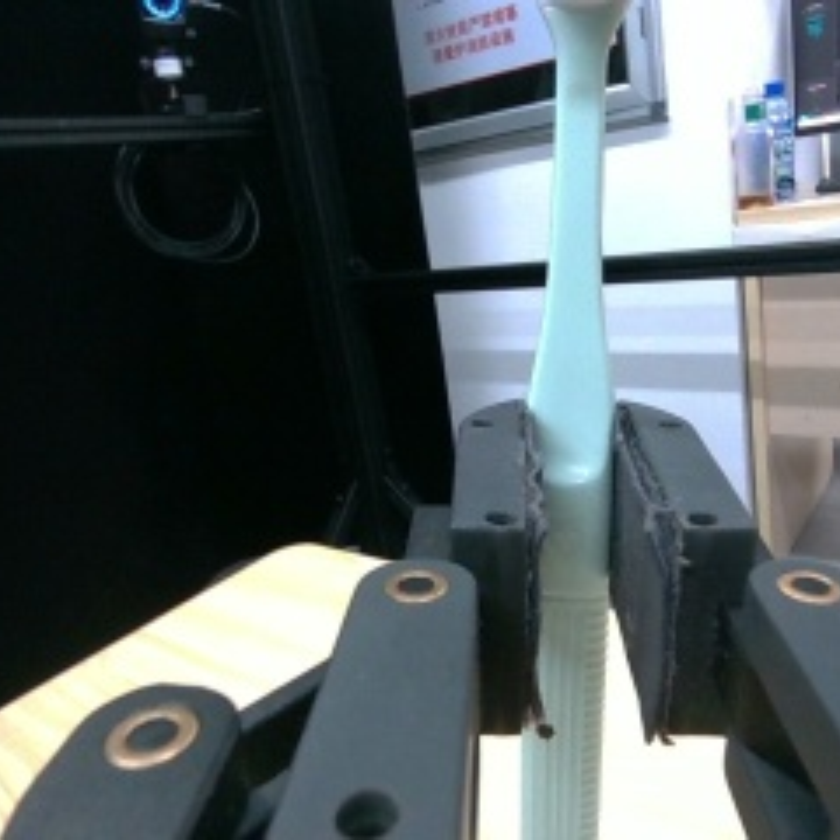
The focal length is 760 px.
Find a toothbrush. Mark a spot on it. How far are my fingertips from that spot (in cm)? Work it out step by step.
Where the fingertips would meet: at (566, 464), depth ≈ 11.2 cm
Toothbrush: at (572, 397), depth ≈ 10.2 cm
Forward = object depth - fingertip depth = 10.2 - 11.2 = -1.0 cm
Right of the fingertips ≈ 0.0 cm
Down from the fingertips ≈ -1.0 cm
Total distance = sqrt(forward^2 + right^2 + down^2) = sqrt((-1.0)^2 + 0.0^2 + (-1.0)^2) = 1.4 cm
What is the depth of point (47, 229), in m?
1.16
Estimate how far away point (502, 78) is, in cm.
143.5
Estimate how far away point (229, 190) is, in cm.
139.6
